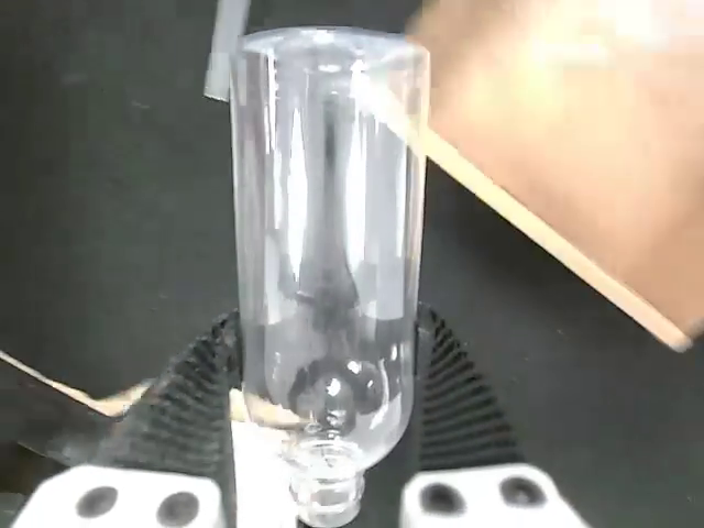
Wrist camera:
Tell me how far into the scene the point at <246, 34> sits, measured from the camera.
0.195 meters
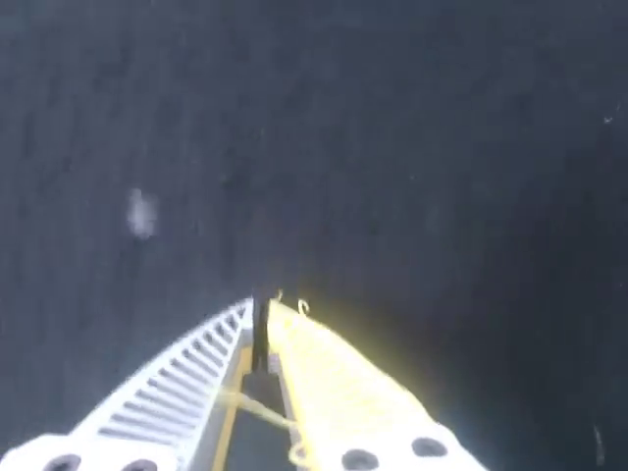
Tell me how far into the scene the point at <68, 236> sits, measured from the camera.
0.172 meters
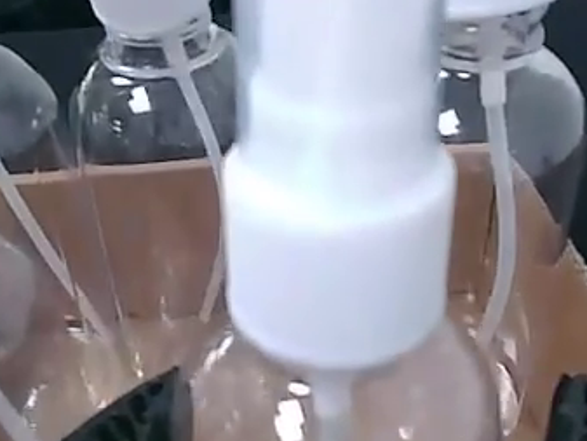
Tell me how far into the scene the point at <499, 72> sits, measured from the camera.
0.134 meters
